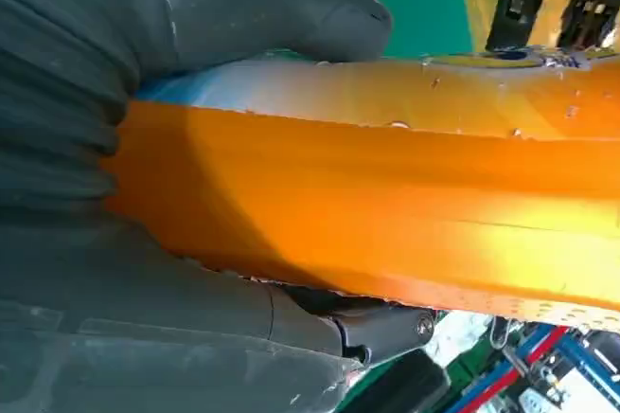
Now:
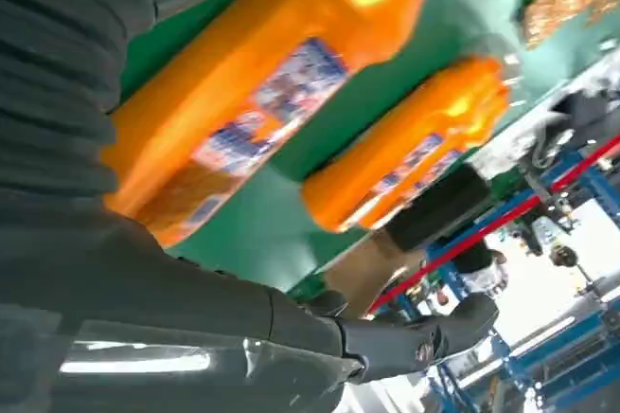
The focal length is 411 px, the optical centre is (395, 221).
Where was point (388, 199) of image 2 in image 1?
hidden
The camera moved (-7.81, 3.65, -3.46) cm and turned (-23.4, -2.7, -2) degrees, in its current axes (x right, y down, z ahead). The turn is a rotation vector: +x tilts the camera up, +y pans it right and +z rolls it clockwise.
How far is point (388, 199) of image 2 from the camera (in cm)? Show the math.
Same point in image 1: hidden, so can't triangulate
Depth ≈ 56.5 cm
